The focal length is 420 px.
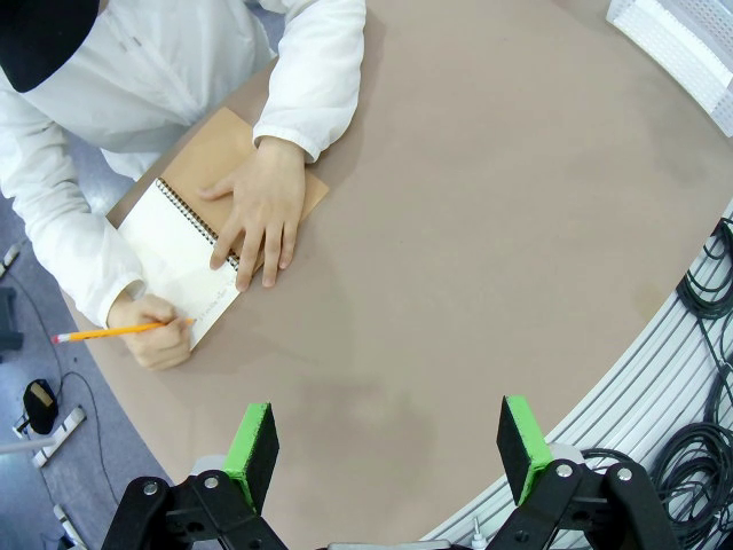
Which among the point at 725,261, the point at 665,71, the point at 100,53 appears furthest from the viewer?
the point at 725,261

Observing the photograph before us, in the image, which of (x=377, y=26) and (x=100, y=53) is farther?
(x=377, y=26)

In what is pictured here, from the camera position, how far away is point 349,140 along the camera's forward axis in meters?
0.49

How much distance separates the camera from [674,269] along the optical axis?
42.0 centimetres

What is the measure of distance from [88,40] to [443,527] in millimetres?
839

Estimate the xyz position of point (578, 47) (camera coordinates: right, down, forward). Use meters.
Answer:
(0.303, -0.332, 0.471)

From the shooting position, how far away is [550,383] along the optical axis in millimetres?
424

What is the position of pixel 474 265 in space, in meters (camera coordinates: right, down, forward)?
(0.121, -0.017, 0.451)

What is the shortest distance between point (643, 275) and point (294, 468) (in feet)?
1.56

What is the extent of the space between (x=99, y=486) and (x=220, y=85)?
169.0cm

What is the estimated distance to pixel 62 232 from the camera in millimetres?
445

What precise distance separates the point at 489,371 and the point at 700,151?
0.44 m

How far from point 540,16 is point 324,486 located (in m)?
0.70

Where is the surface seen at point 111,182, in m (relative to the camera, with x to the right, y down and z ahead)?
(-1.070, -0.413, 1.484)

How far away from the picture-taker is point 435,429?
43.2 centimetres

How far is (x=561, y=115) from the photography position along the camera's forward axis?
18.16 inches

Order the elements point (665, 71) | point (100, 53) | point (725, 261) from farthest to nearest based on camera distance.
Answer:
point (725, 261) > point (665, 71) > point (100, 53)

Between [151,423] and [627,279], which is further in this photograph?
[151,423]

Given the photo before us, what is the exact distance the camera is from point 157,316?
1.420 feet

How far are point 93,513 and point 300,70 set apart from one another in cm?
193.2

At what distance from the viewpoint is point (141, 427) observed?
47.3 centimetres

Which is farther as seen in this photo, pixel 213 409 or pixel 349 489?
pixel 213 409

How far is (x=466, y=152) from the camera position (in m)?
0.47
